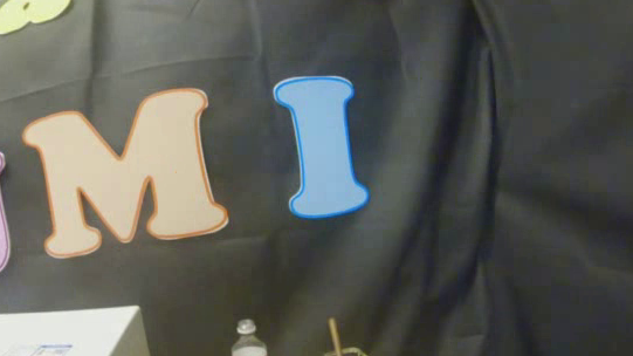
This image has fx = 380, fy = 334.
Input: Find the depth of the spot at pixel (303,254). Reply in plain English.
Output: It's 73.9 cm away.
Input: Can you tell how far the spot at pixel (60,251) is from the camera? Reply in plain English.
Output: The spot at pixel (60,251) sits about 60.4 cm away.
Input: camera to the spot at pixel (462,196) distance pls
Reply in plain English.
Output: About 82.0 cm from the camera.
